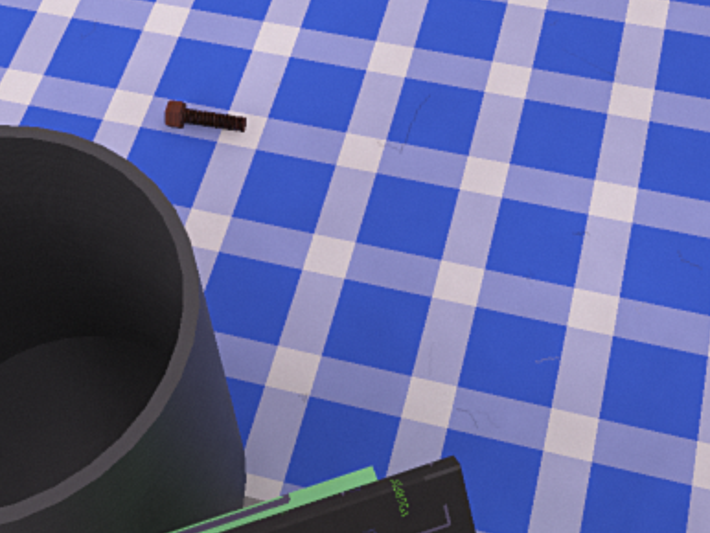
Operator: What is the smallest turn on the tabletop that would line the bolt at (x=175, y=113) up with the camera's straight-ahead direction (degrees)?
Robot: 78
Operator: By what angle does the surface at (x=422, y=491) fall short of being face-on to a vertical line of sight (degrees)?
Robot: 48
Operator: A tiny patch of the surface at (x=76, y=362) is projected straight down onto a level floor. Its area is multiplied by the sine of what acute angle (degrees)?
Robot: 90
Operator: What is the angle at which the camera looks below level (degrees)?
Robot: 59
